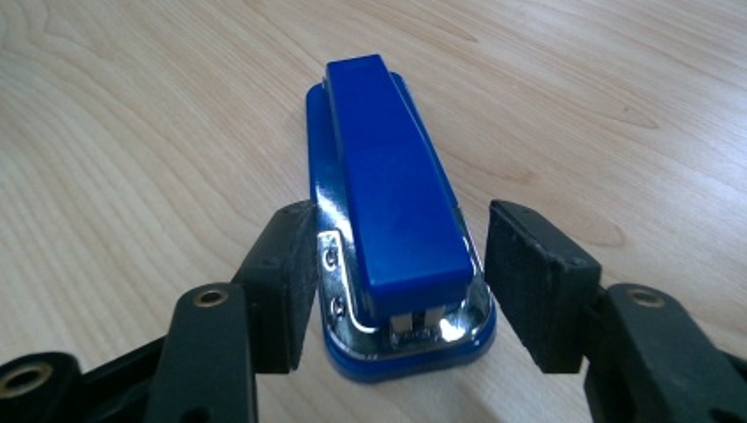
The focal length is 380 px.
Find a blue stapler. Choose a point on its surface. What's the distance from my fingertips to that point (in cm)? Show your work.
Where the fingertips would meet: at (402, 233), depth ≈ 11.2 cm
Blue stapler: at (406, 298), depth ≈ 10.0 cm
Forward = object depth - fingertip depth = 10.0 - 11.2 = -1.2 cm
Right of the fingertips ≈ 0.0 cm
Down from the fingertips ≈ 1.6 cm
Straight-line distance = √(forward² + right² + down²) = √((-1.2)² + 0.0² + 1.6²) = 2.0 cm
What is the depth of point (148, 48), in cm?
22.7
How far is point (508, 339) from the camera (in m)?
0.129
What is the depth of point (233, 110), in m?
0.195
